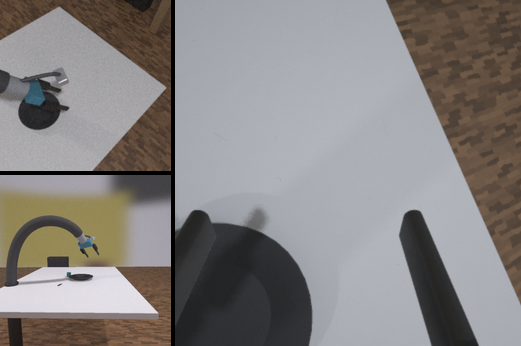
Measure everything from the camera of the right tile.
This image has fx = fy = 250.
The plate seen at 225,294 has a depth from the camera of 25.8 centimetres.
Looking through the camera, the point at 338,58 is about 35.1 centimetres away.
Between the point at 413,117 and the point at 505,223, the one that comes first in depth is the point at 413,117.
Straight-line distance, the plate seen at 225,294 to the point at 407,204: 24.4 centimetres.
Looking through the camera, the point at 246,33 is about 31.6 centimetres away.
